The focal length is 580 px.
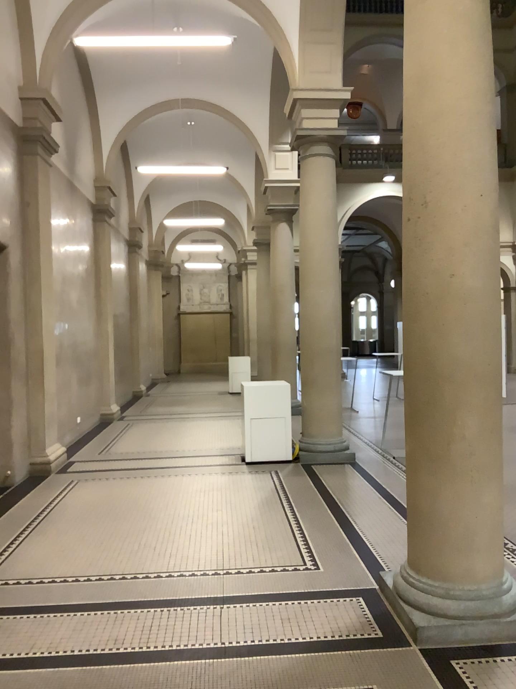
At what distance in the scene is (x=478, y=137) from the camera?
3146mm

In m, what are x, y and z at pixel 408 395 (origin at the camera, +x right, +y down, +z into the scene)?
(0.87, 0.34, 3.31)

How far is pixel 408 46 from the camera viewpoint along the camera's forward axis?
10.8 feet

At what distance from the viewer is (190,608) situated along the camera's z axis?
348 centimetres

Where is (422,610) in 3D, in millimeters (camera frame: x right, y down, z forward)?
(895, 1484, 3125)

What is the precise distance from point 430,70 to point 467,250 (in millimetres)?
1011

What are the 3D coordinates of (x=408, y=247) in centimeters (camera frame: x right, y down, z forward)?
(87, -51, 329)

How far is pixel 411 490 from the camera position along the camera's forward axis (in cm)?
329

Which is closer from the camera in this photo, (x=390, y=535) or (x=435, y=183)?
(x=435, y=183)

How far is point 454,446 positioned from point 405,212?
1.35 metres

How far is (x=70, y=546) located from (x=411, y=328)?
10.4ft

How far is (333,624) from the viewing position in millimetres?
3230

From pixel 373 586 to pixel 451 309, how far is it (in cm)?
184

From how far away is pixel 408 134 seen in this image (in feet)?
10.8

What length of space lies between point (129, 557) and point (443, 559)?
231 centimetres

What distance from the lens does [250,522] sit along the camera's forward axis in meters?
4.92

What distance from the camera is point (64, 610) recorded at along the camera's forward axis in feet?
11.5

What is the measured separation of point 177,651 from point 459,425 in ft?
6.30

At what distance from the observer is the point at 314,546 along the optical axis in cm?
434
